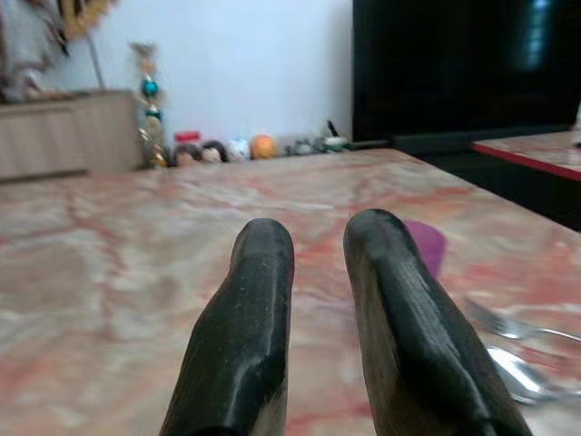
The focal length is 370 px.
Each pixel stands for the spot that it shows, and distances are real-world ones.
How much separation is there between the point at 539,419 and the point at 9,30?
1.473m

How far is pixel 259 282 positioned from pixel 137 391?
25.0 cm

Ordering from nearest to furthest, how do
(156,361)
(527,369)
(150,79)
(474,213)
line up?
(527,369) < (156,361) < (474,213) < (150,79)

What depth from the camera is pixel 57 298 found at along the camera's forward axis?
0.386 meters

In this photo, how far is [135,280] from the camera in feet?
1.348

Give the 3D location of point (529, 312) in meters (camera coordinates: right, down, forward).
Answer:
(0.207, 0.085, 0.322)

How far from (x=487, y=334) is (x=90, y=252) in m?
0.472

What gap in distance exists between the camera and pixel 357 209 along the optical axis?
1.875 feet

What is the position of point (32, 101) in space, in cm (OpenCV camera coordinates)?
(-63.6, -27.8, 87.9)

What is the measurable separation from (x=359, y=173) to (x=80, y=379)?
62.2cm

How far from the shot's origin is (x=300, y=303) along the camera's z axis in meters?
0.354

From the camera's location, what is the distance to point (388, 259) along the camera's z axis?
0.255 feet

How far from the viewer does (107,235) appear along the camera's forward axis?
53.4 cm

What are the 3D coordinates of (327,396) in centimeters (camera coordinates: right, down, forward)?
(2.2, 12.4, 25.1)

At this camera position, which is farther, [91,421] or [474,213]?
[474,213]

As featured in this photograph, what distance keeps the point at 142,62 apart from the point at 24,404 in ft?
4.609

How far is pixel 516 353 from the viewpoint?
27.7 cm

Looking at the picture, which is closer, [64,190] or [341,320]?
[341,320]

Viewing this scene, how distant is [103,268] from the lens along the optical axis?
1.445 feet

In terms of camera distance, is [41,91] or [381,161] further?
[41,91]

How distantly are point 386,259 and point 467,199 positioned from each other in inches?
22.64

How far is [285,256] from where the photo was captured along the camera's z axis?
87mm

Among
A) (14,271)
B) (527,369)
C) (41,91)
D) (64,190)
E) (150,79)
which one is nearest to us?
(527,369)
